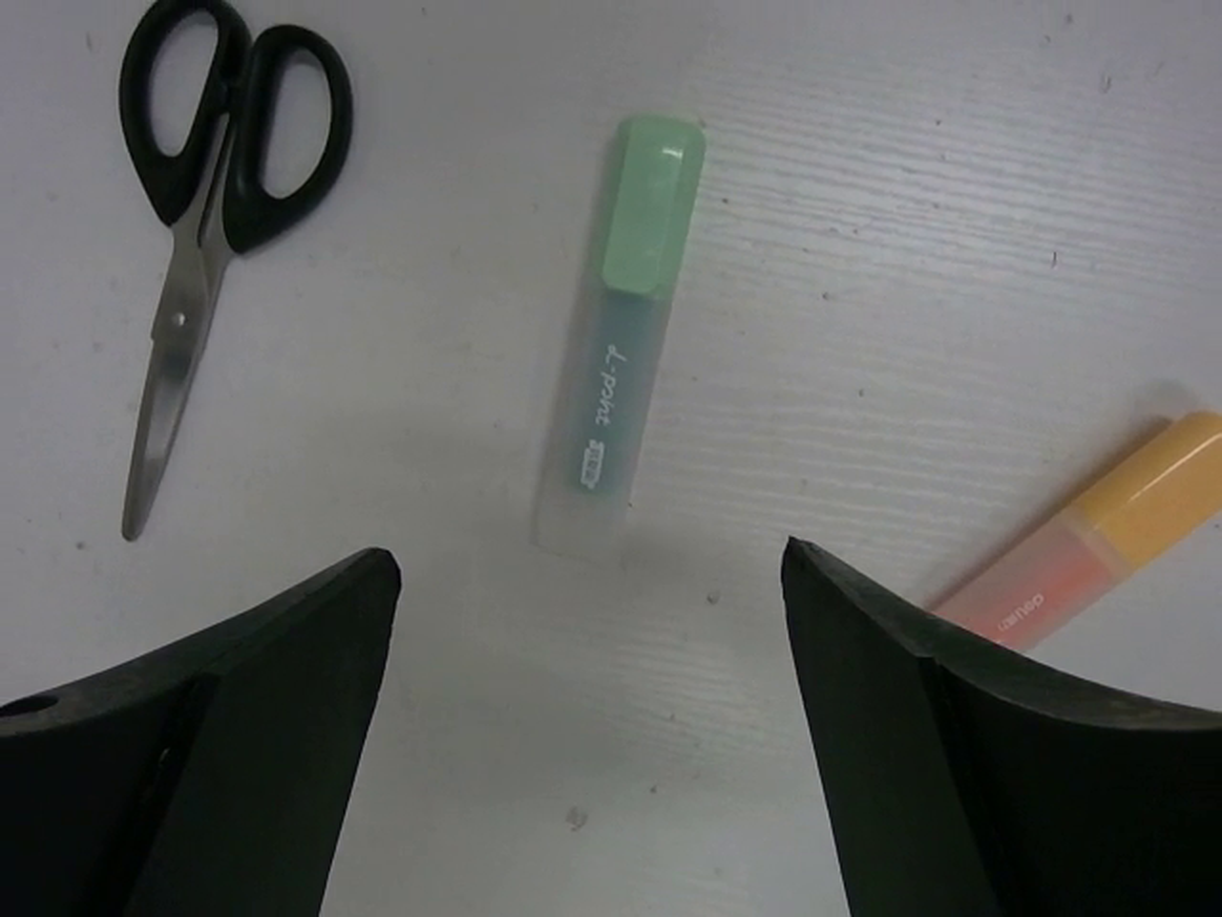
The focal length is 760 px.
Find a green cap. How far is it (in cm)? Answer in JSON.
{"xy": [663, 148], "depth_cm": 19.0}
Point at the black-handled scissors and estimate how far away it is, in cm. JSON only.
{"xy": [205, 190], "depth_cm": 20.9}
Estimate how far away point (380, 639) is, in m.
0.136
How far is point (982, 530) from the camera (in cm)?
20.9
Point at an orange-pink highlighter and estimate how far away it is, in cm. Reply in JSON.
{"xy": [1142, 507], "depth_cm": 19.0}
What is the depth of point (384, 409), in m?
0.218
